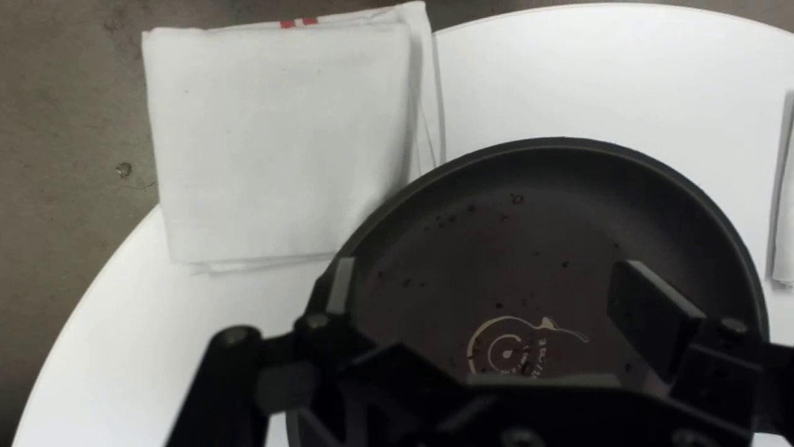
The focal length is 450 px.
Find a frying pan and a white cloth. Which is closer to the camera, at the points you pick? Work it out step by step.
Frying pan: pixel (489, 249), depth ≈ 31.5 cm
White cloth: pixel (296, 115), depth ≈ 28.1 cm
Depths: 28.1 < 31.5
Answer: white cloth
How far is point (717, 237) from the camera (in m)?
0.277
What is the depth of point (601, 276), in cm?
32.9
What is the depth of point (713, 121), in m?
0.325
